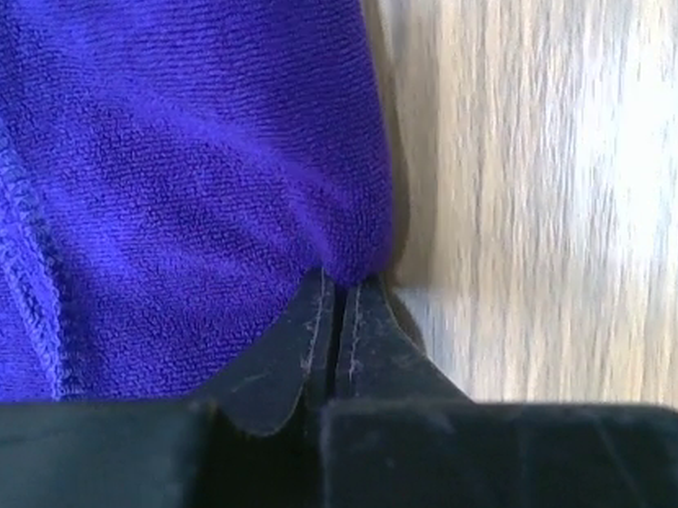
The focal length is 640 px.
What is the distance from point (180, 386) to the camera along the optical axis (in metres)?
0.17

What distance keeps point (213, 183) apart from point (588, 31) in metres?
0.09

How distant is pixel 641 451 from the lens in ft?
0.11

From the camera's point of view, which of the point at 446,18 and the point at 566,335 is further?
the point at 566,335

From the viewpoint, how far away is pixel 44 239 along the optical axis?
158 mm

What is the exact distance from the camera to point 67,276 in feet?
0.53

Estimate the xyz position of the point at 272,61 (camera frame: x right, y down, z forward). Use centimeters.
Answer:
(-1.3, -3.8, 12.6)

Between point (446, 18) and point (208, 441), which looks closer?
point (208, 441)

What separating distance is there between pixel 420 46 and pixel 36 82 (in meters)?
0.09

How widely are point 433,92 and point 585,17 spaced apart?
34 mm

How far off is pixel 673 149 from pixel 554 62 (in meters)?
0.03

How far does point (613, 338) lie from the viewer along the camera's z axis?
151 millimetres

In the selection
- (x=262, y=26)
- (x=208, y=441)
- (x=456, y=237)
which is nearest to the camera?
(x=208, y=441)

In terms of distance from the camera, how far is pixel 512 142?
13.8cm

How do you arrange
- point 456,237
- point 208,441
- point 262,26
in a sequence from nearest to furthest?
1. point 208,441
2. point 262,26
3. point 456,237

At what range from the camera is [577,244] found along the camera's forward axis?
14.4 cm

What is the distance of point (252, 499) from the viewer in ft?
0.17

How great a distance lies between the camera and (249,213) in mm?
145

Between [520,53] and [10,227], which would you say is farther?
[10,227]

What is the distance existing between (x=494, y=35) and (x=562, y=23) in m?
0.01

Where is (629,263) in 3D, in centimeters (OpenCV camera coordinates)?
(6.7, 0.2, 14.3)

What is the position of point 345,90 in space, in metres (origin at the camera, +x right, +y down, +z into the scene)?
(0.001, -0.034, 0.130)

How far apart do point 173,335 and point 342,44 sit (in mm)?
83
